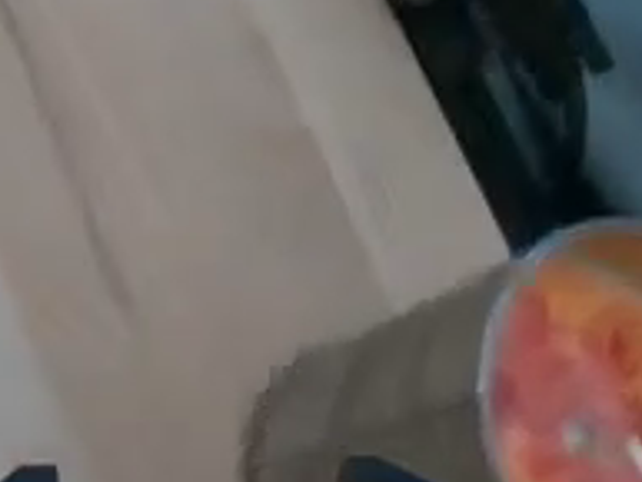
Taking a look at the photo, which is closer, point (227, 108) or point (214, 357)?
point (214, 357)

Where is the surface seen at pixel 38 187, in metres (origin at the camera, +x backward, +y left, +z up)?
(-0.253, 0.068, 0.013)

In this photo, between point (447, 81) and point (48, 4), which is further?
point (447, 81)

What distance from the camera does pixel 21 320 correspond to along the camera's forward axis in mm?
240

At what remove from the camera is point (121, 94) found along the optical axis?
273mm

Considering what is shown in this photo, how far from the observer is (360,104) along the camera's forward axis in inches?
12.16

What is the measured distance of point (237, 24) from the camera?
298mm

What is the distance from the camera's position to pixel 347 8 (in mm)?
319

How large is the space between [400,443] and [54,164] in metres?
0.11

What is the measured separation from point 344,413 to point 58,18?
12.7cm

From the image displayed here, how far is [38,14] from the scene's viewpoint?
0.886ft

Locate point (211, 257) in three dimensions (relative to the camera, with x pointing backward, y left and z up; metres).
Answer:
(-0.269, 0.028, -0.004)

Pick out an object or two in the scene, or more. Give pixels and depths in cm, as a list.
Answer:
- orange candle jar (583, 440): 19.4 cm

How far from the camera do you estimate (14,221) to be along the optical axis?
248 mm

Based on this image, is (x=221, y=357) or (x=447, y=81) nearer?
(x=221, y=357)

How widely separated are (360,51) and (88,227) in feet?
0.33

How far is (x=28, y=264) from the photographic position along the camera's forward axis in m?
0.24

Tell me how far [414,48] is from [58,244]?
0.13 m
